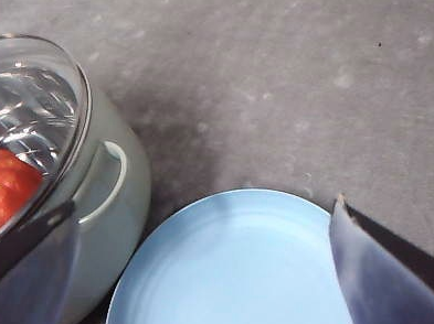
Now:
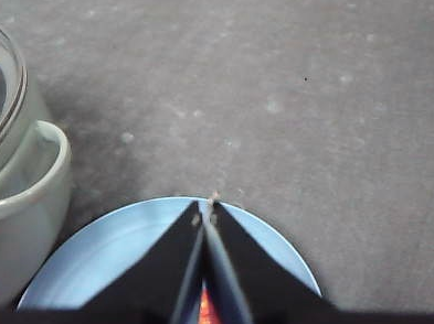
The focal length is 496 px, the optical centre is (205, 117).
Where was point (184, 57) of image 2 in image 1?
[254, 36]
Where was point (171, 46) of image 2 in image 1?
[242, 25]
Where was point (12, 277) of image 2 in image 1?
[105, 271]
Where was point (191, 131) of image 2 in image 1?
[261, 115]
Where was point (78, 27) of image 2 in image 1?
[156, 15]
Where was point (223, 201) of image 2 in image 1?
[292, 186]
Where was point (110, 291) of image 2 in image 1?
on the gripper
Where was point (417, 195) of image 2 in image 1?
out of view
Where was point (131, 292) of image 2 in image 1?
on the gripper
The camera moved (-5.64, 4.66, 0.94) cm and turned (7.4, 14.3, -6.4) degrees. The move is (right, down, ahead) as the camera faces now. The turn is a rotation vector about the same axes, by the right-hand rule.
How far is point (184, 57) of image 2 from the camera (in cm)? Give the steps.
Match in image 1: (254, 36)
Lens distortion: small
Corrected for the turn = (254, 36) rotated by (-7.4, -14.3, 6.4) degrees = (135, 100)
Shift in x = 135 − 184 = -49 px
Pixels from centre = 135 − 205 = -70 px
Depth = (focal length × move right − pixels from centre × move ahead) ÷ shift = (496 × (-5.64) − (-70) × 0.94) ÷ (-49) = (-2797.44 − (-65.8)) ÷ (-49) = -2731.64 ÷ (-49) = 55.7 cm
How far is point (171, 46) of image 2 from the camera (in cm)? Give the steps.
Match in image 1: (242, 25)
Lens distortion: small
Corrected for the turn = (242, 25) rotated by (-7.4, -14.3, 6.4) degrees = (124, 87)
Shift in x = 124 − 171 = -47 px
Pixels from centre = 124 − 205 = -81 px
Depth = (focal length × move right − pixels from centre × move ahead) ÷ shift = (496 × (-5.64) − (-81) × 0.94) ÷ (-47) = (-2797.44 − (-76.14)) ÷ (-47) = -2721.3 ÷ (-47) = 57.9 cm
